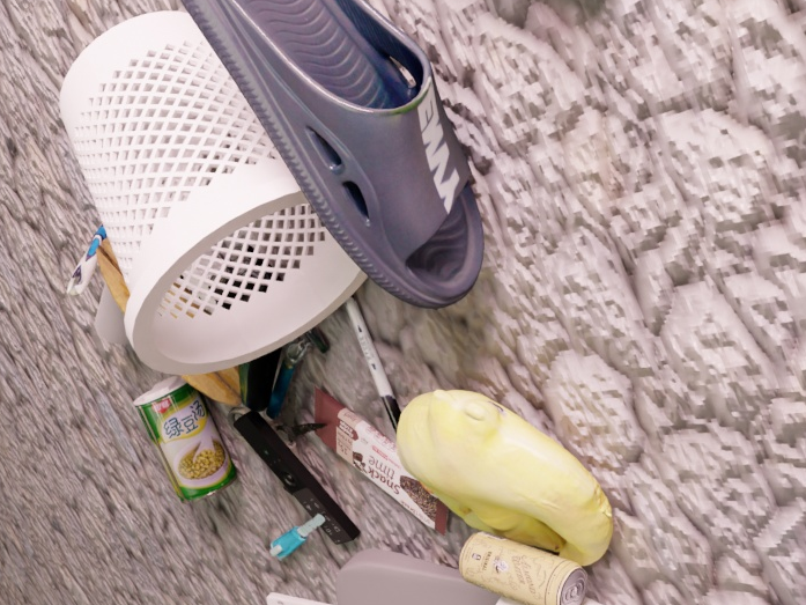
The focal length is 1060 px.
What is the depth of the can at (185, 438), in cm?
109.4
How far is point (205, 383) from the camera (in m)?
0.945
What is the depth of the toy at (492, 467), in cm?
71.5
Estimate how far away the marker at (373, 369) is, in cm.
81.8
